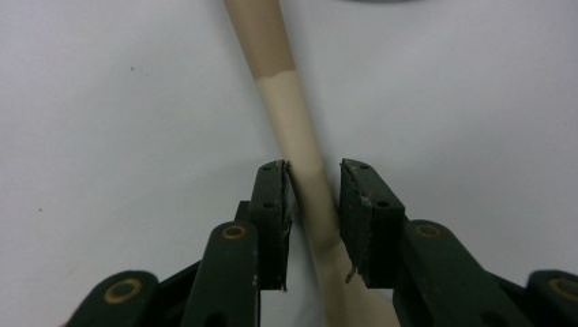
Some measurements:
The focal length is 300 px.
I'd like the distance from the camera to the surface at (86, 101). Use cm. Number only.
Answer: 11.6
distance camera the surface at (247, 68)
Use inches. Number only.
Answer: 4.5
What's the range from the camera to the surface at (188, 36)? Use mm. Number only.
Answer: 115
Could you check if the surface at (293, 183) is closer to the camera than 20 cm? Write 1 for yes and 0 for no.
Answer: 1
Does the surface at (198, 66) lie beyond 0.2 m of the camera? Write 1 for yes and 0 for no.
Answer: 0
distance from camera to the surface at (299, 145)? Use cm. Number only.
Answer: 9.0
